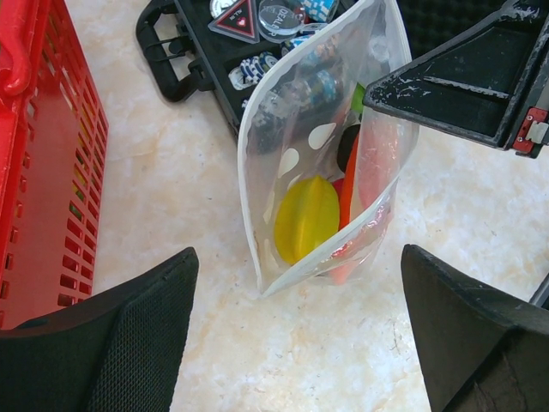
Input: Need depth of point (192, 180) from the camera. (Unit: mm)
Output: 445 millimeters
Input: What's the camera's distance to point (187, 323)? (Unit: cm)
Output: 13.4 centimeters
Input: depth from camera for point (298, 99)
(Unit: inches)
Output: 10.4 inches
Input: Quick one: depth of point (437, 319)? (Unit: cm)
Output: 10.7 centimeters
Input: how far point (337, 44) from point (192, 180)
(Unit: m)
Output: 0.260 meters
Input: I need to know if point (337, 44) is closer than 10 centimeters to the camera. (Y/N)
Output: N
